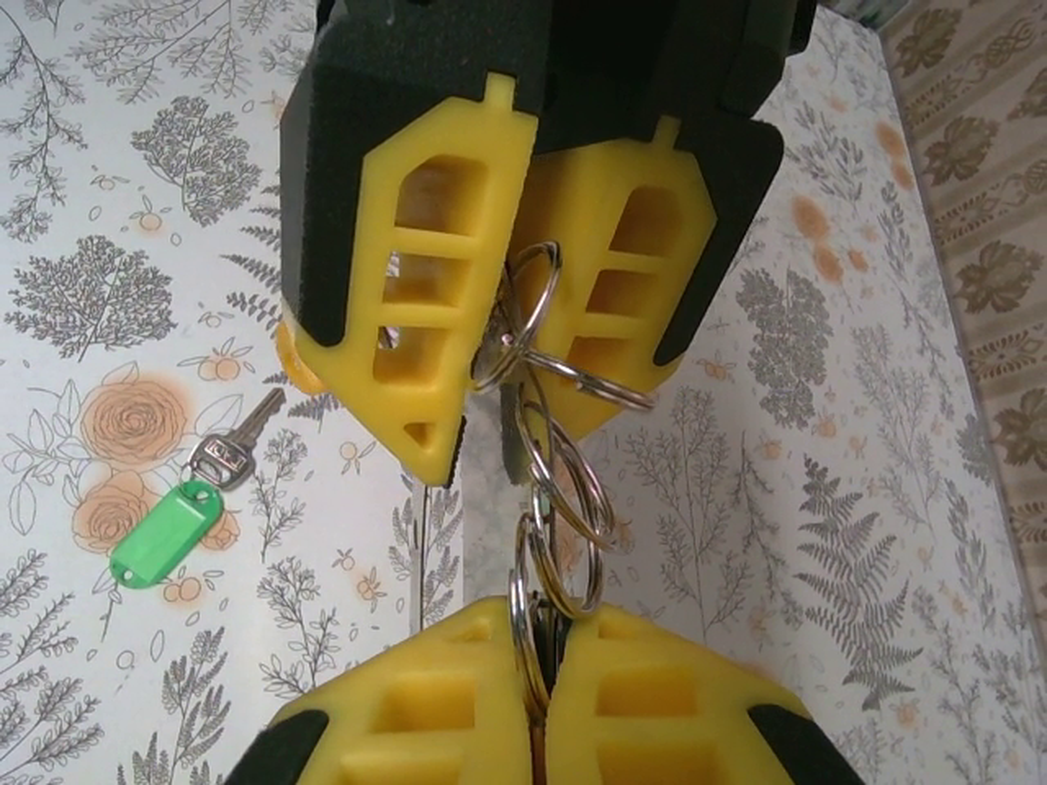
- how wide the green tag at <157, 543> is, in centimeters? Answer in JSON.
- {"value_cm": 2.3}
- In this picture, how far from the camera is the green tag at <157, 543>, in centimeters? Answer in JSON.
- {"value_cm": 25.9}
